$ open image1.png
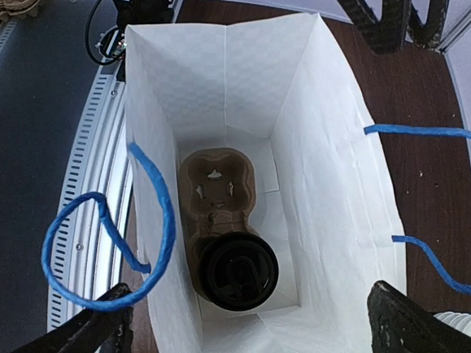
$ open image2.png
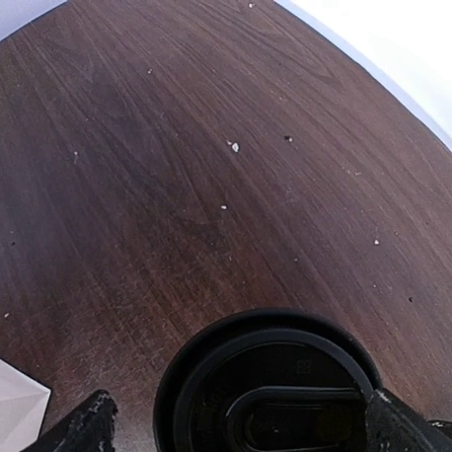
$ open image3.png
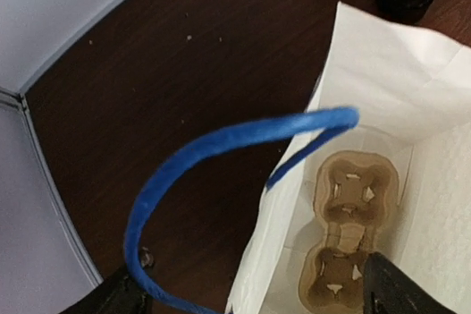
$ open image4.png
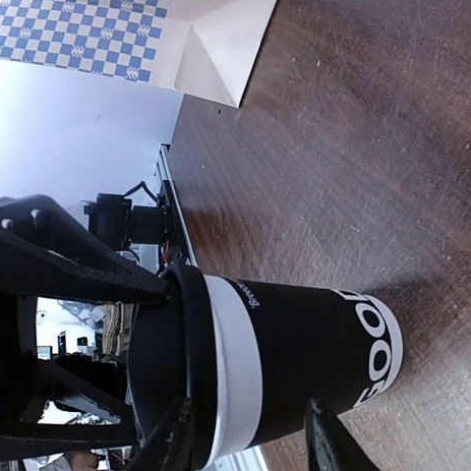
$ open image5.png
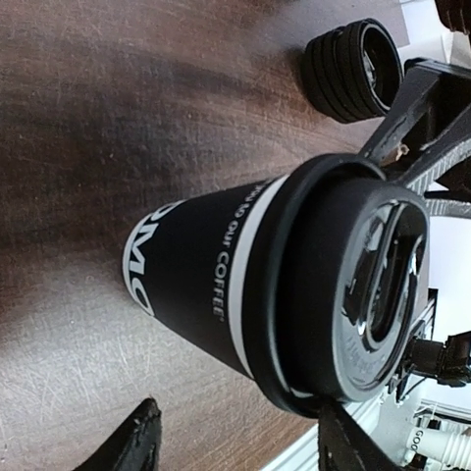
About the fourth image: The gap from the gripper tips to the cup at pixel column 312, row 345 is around 39 mm.
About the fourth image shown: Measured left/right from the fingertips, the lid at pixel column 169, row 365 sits 25 mm left.
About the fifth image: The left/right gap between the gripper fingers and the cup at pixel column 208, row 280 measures 9 mm left.
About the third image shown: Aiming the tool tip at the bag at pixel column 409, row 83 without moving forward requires 114 mm right and 22 mm up.
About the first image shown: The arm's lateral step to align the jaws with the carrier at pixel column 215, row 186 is 52 mm left.
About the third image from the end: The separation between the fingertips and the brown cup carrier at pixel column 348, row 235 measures 293 mm.
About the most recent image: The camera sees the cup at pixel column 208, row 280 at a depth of 93 mm.
